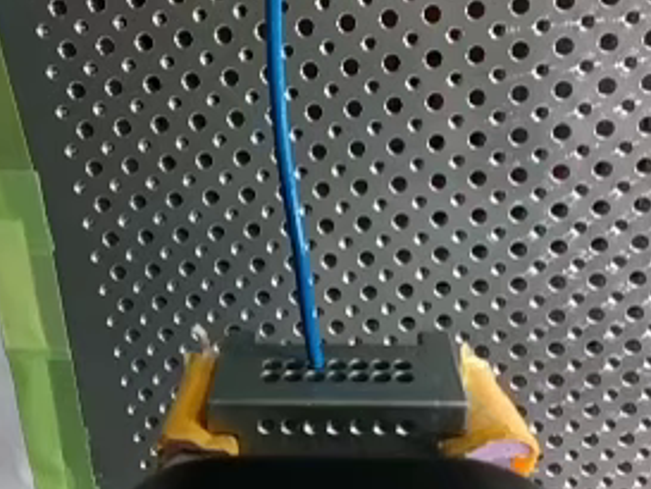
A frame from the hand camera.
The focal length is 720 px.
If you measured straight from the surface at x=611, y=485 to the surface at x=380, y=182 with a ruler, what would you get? Around 23.3 cm
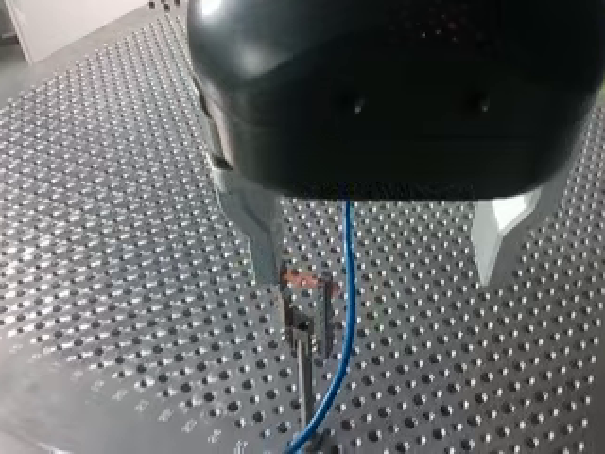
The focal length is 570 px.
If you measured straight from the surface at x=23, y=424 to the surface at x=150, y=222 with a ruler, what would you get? Around 21.9 cm
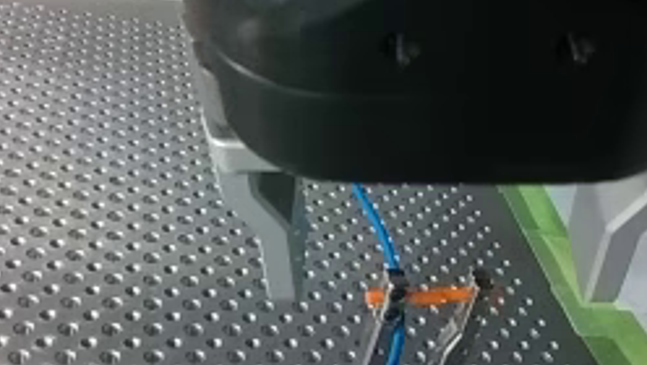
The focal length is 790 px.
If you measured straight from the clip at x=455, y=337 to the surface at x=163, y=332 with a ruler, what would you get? Around 22.8 cm
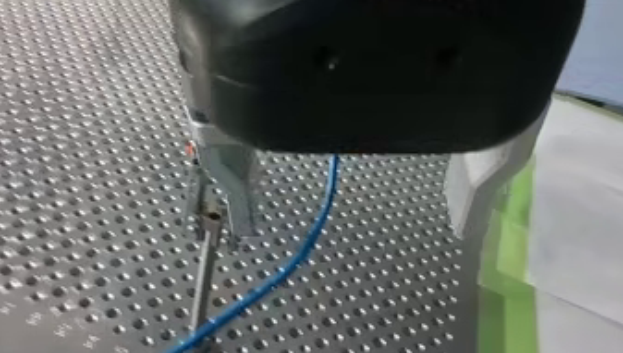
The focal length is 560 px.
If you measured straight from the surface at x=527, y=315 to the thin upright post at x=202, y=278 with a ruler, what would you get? Around 28.9 cm
